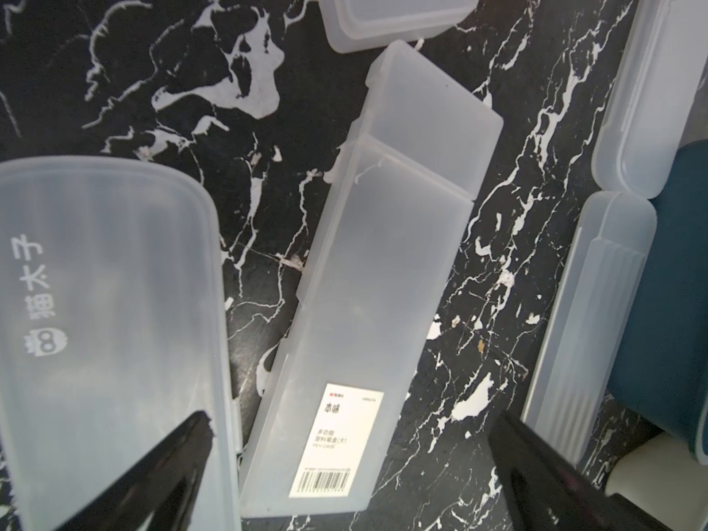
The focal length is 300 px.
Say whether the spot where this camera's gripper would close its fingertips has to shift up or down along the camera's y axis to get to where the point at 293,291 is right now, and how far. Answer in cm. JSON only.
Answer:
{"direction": "up", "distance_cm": 3.6}

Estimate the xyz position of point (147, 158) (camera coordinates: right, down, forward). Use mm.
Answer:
(-81, -39, 115)

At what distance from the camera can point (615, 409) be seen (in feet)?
1.010

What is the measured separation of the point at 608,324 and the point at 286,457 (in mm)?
259

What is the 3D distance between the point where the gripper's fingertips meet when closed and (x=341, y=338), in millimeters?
45

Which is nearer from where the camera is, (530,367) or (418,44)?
(418,44)

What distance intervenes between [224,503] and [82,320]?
0.317 ft

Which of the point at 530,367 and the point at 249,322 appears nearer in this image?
the point at 249,322

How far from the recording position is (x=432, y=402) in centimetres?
20.2

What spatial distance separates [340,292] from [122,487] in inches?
3.44

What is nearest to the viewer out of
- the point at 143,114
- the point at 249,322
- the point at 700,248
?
the point at 143,114

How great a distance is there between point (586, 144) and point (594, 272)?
88mm

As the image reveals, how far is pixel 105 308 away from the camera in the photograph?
115 millimetres

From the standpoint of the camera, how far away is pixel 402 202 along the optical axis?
13.6 centimetres

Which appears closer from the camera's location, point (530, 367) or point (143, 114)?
point (143, 114)

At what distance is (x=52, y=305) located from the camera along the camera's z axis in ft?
0.333

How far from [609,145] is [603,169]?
15 millimetres

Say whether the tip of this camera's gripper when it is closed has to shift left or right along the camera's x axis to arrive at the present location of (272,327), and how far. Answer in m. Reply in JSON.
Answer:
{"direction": "left", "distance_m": 0.040}

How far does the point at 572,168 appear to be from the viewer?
0.213m

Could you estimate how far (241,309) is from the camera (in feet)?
0.460

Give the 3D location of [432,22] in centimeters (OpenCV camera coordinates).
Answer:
(3.4, -10.0, 12.8)

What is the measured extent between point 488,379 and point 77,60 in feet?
0.887

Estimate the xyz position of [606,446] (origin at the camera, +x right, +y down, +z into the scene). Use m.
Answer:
(0.265, 0.177, 0.315)

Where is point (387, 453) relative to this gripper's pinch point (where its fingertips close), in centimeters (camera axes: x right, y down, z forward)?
(2.2, 6.6, 9.9)

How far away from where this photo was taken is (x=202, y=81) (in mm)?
117

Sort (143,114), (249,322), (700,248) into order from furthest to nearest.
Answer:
(700,248) → (249,322) → (143,114)

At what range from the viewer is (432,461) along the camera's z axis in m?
0.213
